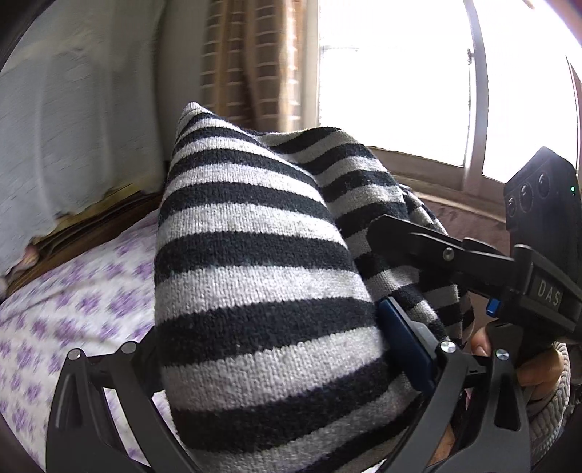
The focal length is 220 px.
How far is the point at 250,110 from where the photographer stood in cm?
45.5

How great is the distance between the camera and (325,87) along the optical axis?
1.944ft

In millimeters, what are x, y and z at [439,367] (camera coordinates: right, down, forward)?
(52, 45, 55)

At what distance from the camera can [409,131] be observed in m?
0.55

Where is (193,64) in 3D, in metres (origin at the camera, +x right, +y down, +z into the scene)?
(-0.329, -0.600, 0.548)

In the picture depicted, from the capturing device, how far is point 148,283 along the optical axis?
15.40 inches

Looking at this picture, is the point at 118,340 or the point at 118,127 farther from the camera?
the point at 118,127

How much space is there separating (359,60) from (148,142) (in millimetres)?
755

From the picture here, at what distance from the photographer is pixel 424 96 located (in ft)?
1.57

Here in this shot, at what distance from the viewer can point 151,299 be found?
1.184 feet

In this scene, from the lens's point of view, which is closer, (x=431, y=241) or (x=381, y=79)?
(x=431, y=241)

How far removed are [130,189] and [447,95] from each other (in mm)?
1056

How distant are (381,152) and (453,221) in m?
0.29

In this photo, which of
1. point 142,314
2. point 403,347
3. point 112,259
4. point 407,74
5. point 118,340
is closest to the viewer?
point 403,347

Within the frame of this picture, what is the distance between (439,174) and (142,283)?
0.81 meters

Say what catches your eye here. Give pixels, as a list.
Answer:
- bed (73, 291)
- striped knit garment (255, 273)

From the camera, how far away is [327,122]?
25.26 inches

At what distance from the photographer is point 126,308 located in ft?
1.09
